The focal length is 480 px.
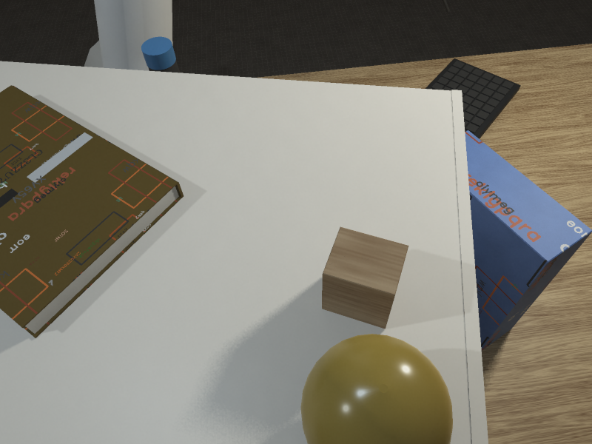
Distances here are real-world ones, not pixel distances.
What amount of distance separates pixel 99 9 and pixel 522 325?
624mm

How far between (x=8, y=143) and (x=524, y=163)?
0.70 metres

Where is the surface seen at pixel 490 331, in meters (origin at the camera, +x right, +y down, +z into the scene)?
(0.218, 0.123, 0.542)

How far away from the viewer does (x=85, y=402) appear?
25.7 centimetres

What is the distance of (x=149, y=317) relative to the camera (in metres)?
0.28

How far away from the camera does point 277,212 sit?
0.32m

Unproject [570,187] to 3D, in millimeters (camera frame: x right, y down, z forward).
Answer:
(417, -52, 733)

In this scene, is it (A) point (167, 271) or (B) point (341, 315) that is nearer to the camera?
(B) point (341, 315)

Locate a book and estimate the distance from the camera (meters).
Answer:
[65,208], 0.312 meters

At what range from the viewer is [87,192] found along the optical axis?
0.32 m

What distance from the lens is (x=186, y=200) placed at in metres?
0.33

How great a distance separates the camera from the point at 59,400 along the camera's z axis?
258 millimetres

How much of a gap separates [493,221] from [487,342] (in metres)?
0.19

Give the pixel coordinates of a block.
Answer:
[362,277]

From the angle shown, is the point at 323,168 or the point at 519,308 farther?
the point at 519,308

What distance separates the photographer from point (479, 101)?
826mm

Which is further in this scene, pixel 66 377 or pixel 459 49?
pixel 459 49

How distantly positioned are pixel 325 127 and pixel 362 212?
84 millimetres

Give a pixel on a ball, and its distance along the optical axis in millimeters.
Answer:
[376, 395], 189 millimeters

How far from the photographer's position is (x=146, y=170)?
1.079ft
